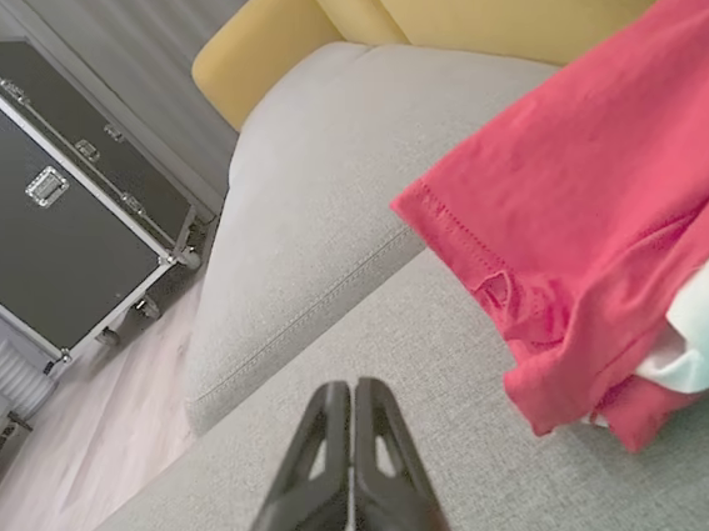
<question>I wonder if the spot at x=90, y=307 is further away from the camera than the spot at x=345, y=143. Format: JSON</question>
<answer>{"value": true}</answer>
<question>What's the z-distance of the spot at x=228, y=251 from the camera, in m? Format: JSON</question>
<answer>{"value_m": 0.91}</answer>
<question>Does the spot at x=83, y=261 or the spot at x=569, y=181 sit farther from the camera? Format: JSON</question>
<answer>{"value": "spot at x=83, y=261"}</answer>
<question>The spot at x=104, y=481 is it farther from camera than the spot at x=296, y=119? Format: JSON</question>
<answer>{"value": true}</answer>
